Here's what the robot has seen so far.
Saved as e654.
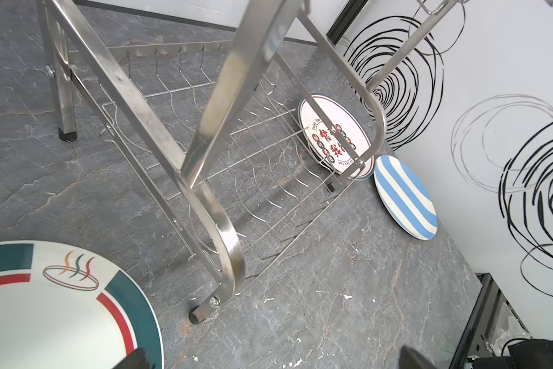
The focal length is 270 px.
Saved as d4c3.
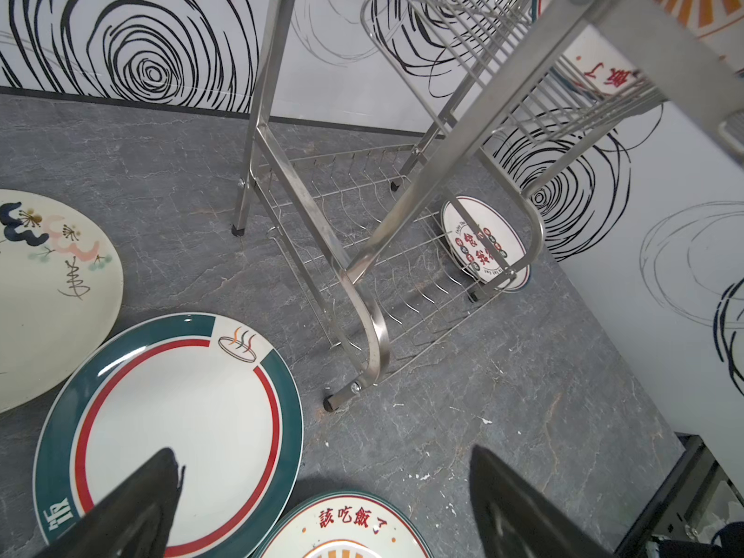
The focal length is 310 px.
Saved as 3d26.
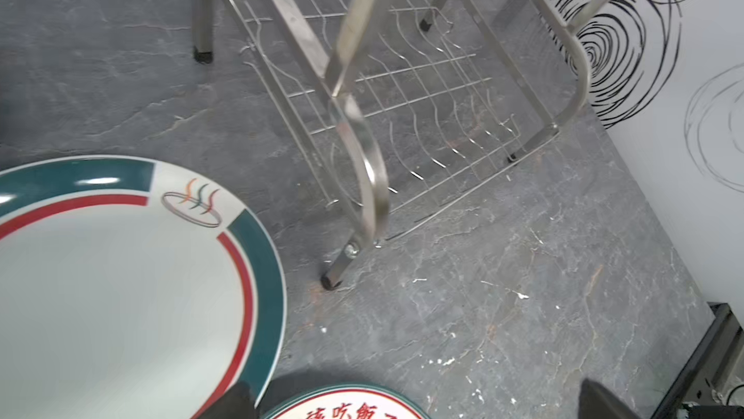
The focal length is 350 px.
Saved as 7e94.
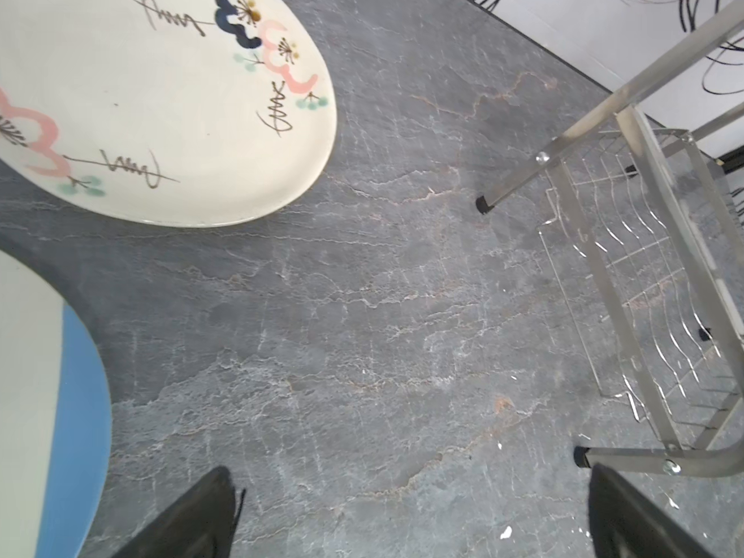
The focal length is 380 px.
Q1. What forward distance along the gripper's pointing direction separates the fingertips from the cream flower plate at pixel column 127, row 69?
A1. It's 19.5 centimeters.

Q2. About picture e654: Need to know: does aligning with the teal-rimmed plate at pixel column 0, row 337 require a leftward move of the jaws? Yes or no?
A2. Yes.

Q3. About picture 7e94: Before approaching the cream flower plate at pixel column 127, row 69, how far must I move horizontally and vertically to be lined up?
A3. Jog 17.0 centimeters left and 8.4 centimeters up.

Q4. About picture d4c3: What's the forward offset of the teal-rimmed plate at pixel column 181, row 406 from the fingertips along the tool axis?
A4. About 14.9 centimeters along the axis.

